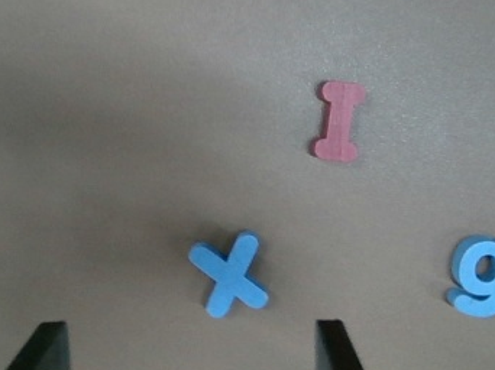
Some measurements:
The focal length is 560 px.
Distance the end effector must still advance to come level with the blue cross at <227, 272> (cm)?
Something like 6 cm.

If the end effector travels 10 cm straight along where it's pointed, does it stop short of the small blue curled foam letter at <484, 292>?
No

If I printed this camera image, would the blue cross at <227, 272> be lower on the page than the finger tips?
No.

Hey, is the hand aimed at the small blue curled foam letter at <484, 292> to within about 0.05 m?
No

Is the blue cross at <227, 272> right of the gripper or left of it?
Looks like right.

